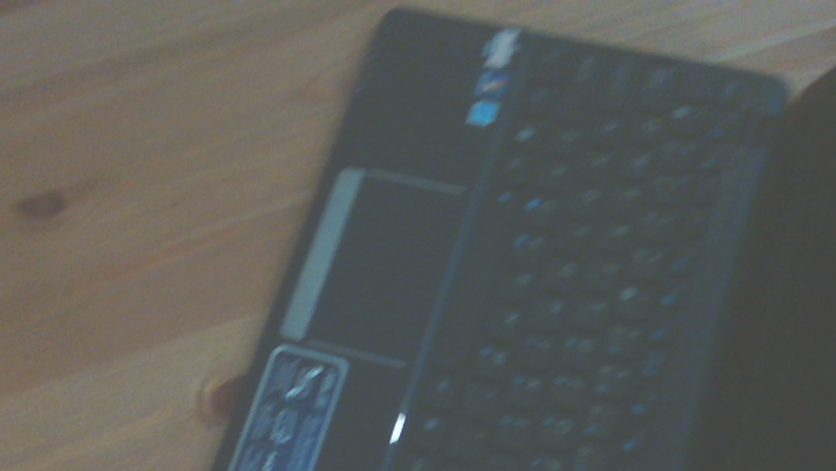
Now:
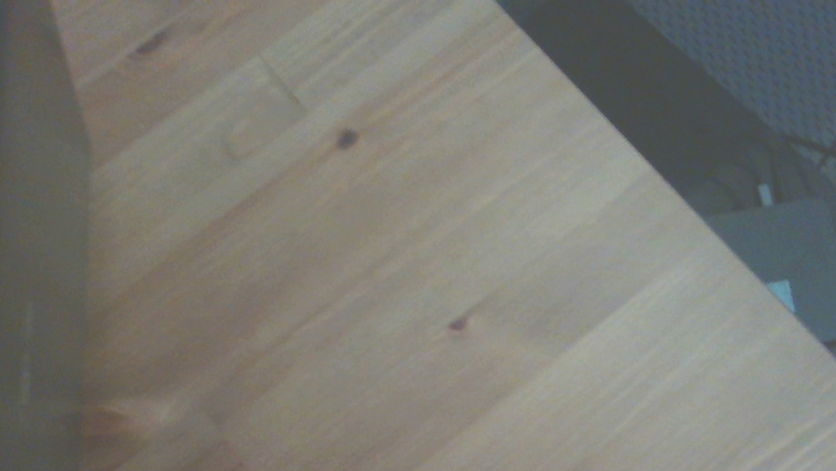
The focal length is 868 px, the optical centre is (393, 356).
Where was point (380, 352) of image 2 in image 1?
out of view
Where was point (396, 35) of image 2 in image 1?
out of view
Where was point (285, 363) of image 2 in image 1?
out of view
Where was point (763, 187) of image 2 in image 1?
out of view
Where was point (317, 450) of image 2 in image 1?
out of view
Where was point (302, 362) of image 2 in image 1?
out of view
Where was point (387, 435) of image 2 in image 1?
out of view
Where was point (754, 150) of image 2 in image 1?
out of view
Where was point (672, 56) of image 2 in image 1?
out of view
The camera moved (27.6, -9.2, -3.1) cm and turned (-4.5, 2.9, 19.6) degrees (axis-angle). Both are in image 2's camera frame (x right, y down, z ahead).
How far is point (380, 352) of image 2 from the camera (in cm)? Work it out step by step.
Match in image 1: out of view, so can't triangulate
Estimated depth: about 43.6 cm
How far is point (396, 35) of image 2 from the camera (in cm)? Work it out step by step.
Match in image 1: out of view, so can't triangulate
Estimated depth: about 47.4 cm
